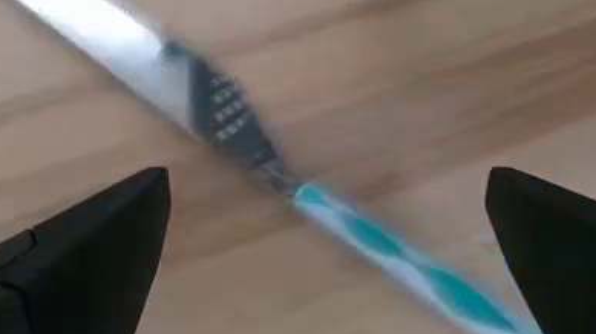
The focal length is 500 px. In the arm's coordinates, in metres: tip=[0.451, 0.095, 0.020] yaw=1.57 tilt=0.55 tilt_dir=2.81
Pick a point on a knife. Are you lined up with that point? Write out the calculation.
Knife: at (238, 126)
Going straight down, the gripper lands at: (310, 193)
Error right in the image ~ -0.019 m
Error up in the image ~ 0.017 m
Image right, in the arm's axes = (cos(yaw), sin(yaw)) = (cos(1.57), sin(1.57)) = (0.001, 1.000)
Image up, in the arm's axes = (-sin(yaw), cos(yaw)) = (-1.000, 0.001)
Move = error right * image right + error up * image up = -0.019 * (0.001, 1.000) + 0.017 * (-1.000, 0.001) = (-0.017, -0.019) m
Goal = tip + move = (0.451, 0.095) + (-0.017, -0.019) = (0.434, 0.076) m
Length of the move = sqrt((-0.017)**2 + (-0.019)**2) = 0.025 m
Lined up (within 0.02 m)? 0.025 >= 0.02, so no
